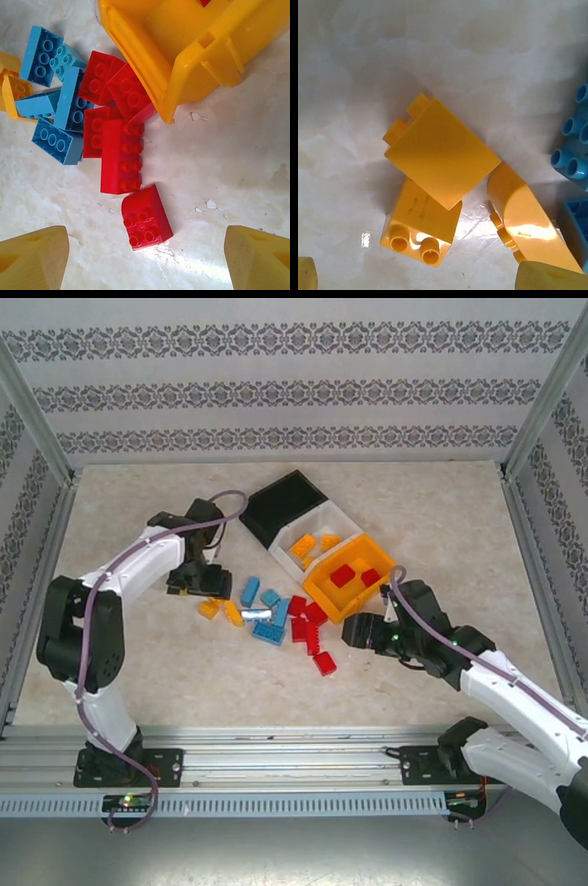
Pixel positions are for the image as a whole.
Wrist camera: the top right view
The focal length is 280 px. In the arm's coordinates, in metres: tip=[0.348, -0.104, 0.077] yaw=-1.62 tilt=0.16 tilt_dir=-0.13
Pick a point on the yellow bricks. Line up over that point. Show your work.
Yellow bricks: pixel (434, 152)
Going straight down, the gripper lands at: (416, 221)
Gap right in the image: about 0.007 m
Gap up in the image: about 0.034 m
Image right, in the arm's axes = (cos(yaw), sin(yaw)) = (cos(-1.62), sin(-1.62)) = (-0.049, -0.999)
Image up, in the arm's axes = (-sin(yaw), cos(yaw)) = (0.999, -0.049)
Move = gap right * image right + gap up * image up = 0.007 * (-0.049, -0.999) + 0.034 * (0.999, -0.049) = (0.034, -0.009) m
New position = tip + move = (0.348, -0.104) + (0.034, -0.009) = (0.382, -0.113) m
Distance to move = sqrt(0.034^2 + (-0.009)^2) = 0.035 m
Lined up to begin with (within 0.02 m)? 0.035 >= 0.02, so no
